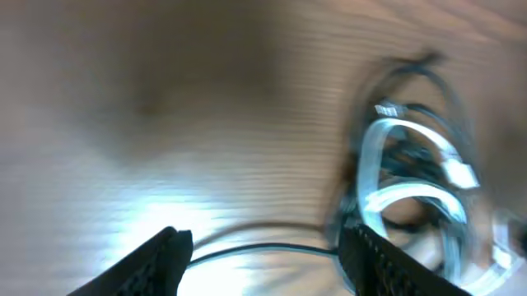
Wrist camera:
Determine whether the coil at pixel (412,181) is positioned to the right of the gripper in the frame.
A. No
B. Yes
B
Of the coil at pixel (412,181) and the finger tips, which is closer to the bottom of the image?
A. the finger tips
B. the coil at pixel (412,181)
A
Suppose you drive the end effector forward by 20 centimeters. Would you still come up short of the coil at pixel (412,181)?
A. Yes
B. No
B
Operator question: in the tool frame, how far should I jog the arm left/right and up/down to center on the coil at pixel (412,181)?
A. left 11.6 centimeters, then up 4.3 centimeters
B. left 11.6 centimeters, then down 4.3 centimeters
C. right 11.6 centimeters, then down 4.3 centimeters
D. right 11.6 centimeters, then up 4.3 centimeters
C
